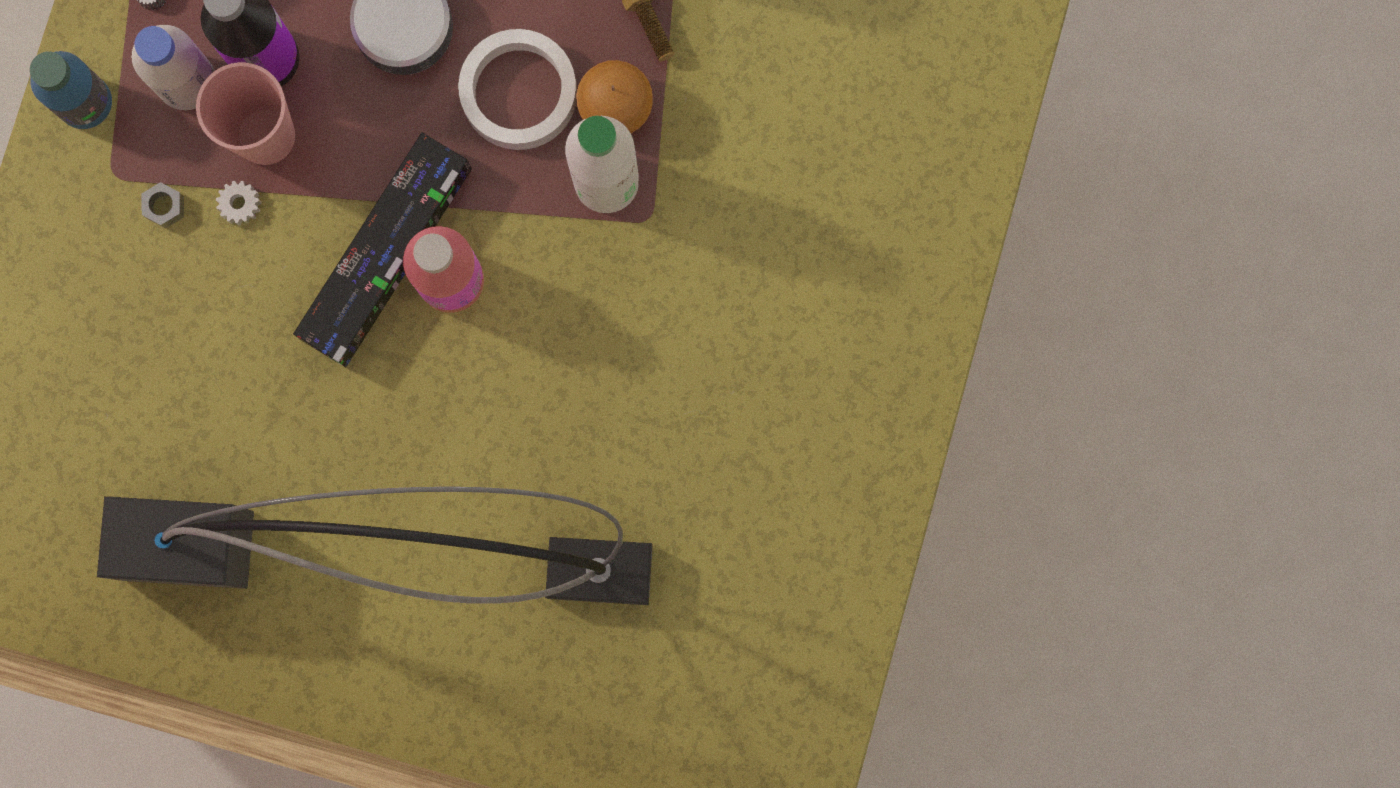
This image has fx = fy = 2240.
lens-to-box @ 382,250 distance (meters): 1.9
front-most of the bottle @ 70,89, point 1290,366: bottle @ 70,89
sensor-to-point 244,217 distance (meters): 1.9
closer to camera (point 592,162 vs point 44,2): point 592,162
